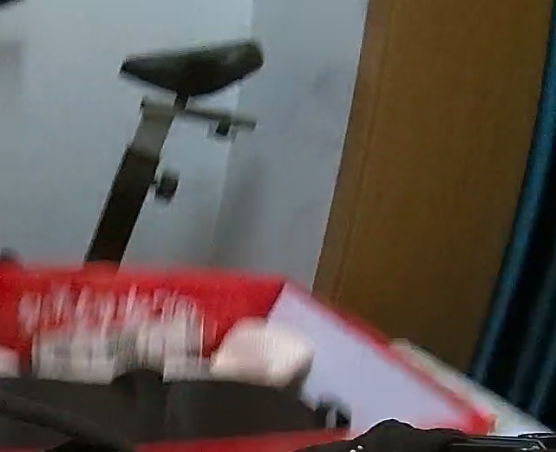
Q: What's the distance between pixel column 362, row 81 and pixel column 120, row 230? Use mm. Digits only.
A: 501
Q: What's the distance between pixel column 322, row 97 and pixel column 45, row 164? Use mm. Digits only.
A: 619
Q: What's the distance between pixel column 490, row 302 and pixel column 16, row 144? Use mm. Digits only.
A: 978
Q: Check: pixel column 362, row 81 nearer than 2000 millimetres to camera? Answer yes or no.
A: Yes.
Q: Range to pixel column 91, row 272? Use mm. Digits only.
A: 433
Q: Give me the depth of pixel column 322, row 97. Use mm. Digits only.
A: 1089
